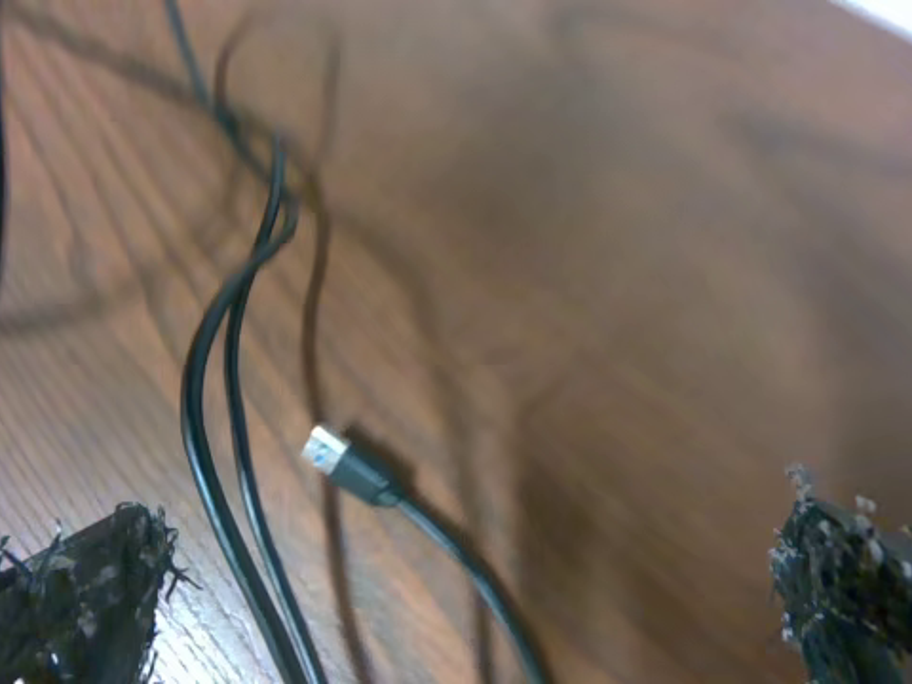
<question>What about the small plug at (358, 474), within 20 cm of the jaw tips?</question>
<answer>yes</answer>
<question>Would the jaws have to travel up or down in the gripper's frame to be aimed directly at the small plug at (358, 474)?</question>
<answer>down</answer>
